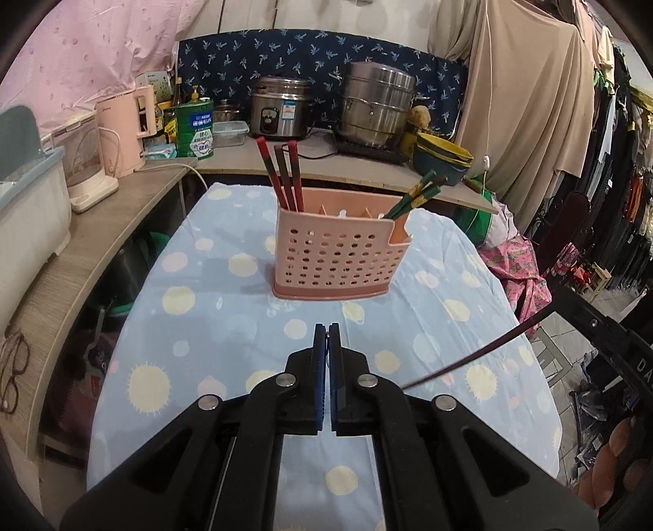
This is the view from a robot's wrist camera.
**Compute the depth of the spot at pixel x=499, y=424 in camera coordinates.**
0.240 meters

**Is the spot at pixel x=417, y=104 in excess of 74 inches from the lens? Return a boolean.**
false

